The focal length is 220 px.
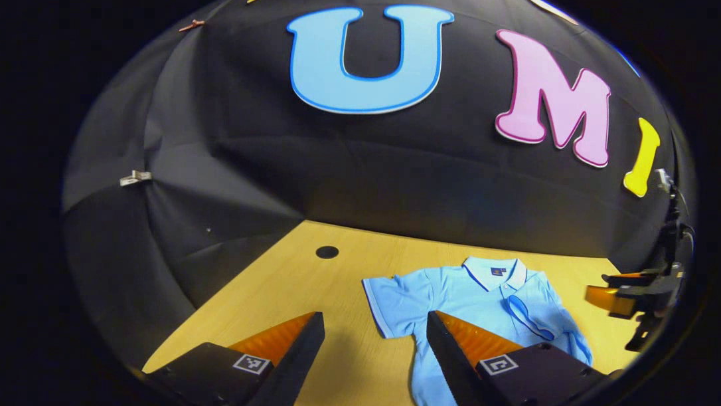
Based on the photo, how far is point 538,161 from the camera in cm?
31.4

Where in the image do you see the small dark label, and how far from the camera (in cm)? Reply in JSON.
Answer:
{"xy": [498, 270], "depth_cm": 41.1}

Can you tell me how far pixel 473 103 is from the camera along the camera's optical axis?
30.3 cm

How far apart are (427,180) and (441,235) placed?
0.177 metres

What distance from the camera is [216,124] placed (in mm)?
434

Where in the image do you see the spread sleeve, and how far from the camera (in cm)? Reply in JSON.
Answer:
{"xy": [394, 302], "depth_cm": 33.8}

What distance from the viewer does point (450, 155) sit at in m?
0.371

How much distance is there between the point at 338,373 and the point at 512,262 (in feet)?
1.594

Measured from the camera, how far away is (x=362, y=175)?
0.450 metres

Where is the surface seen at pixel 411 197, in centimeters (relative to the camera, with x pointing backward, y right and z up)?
(-45.5, 11.0, 1.4)

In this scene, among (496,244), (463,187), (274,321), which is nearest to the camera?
(274,321)

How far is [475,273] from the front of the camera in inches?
16.21

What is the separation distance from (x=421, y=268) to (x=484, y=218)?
197 mm

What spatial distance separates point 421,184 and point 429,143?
3.93 inches

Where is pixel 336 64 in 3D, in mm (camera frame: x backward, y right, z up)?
(-320, -52, 297)

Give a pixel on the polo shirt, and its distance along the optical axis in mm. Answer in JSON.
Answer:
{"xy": [477, 302], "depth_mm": 325}

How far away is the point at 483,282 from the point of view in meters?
0.380

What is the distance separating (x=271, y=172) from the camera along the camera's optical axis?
48.7 cm

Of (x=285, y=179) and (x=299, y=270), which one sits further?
(x=285, y=179)

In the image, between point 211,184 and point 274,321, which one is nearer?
point 274,321
